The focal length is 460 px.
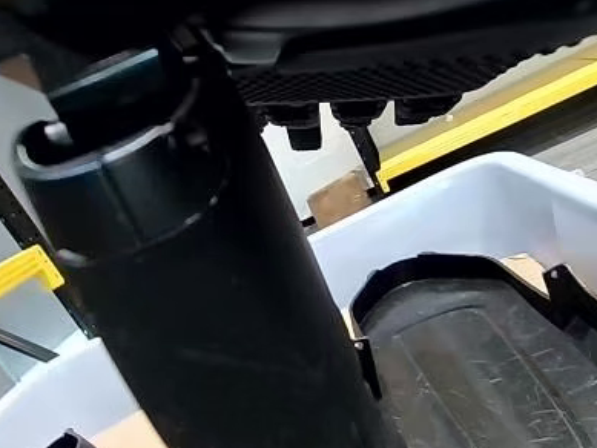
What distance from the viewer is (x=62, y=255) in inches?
2.48

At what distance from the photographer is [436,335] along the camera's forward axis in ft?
0.902

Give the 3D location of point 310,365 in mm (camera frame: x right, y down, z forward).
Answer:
(2, 22, 73)

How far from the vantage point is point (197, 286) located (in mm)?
63

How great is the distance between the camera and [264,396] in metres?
0.071

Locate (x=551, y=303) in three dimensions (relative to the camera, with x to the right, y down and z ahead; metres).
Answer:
(0.138, 0.043, 0.250)

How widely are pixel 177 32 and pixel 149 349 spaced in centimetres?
4.3

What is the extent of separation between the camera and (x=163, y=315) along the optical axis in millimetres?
64

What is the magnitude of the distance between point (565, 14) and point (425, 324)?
0.253 meters

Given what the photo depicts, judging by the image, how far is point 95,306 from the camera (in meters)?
0.064

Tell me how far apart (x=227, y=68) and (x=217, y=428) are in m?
0.054

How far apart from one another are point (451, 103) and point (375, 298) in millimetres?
246

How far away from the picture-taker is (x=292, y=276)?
7.0cm

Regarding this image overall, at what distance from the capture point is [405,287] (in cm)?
32.8

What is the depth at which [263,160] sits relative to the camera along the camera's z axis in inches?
2.66

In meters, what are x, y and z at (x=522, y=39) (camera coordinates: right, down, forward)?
(0.029, -0.024, 0.059)

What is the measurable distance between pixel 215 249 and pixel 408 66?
3.9 cm
